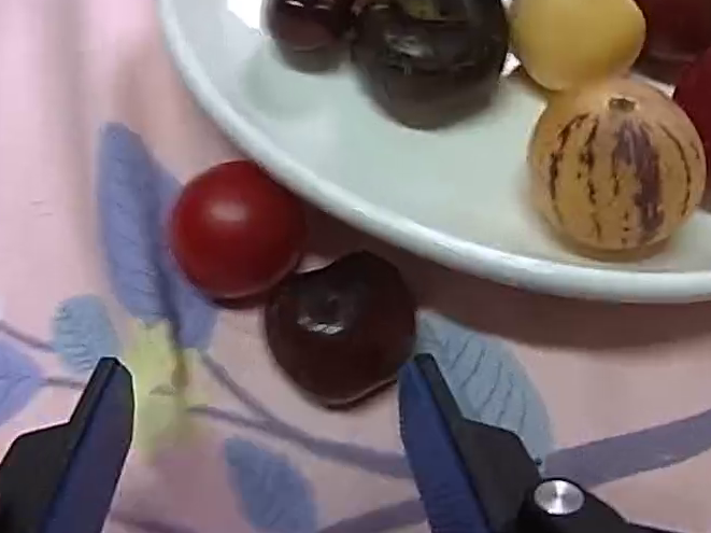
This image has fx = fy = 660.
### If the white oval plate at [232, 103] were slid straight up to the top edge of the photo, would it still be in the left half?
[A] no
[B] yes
[B] yes

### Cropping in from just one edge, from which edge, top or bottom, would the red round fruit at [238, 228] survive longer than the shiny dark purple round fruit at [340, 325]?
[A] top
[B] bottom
[B] bottom

